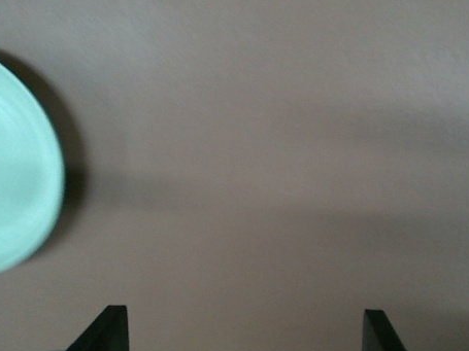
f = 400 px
Relative to the gripper, how far over to the left or right is the green plate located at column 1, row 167? Reply in plain English. -> Relative to the jaws, the side-to-side position of the green plate is 0.221 m left.
Work out whether, in its camera frame, the gripper shifts up or down to point straight at the green plate. Reply in plain English. -> In this camera frame, the fingers aim at the green plate once they move up.
How far ahead, along the approach direction, is the green plate from the gripper fingers? Reply in plain English. -> The fingertips would come level with the green plate after a forward move of 0.181 m.
